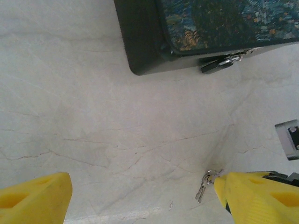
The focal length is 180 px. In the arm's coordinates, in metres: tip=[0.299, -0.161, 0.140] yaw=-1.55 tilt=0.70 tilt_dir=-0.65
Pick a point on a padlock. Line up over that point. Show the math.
Padlock: pixel (219, 63)
Where the gripper would land: (96, 152)
Offset right in the image ≈ 0.144 m
Offset up in the image ≈ 0.107 m
Image right, in the arm's axes = (cos(yaw), sin(yaw)) = (cos(-1.55), sin(-1.55)) = (0.021, -1.000)
Image up, in the arm's axes = (-sin(yaw), cos(yaw)) = (1.000, 0.021)
Move = offset right * image right + offset up * image up = 0.144 * (0.021, -1.000) + 0.107 * (1.000, 0.021) = (0.110, -0.142) m
Target = tip + move = (0.299, -0.161) + (0.110, -0.142) = (0.409, -0.303) m
Length of the move = sqrt(0.110^2 + (-0.142)^2) = 0.180 m
Lined up before the move (within 0.02 m)? 0.180 >= 0.02, so no
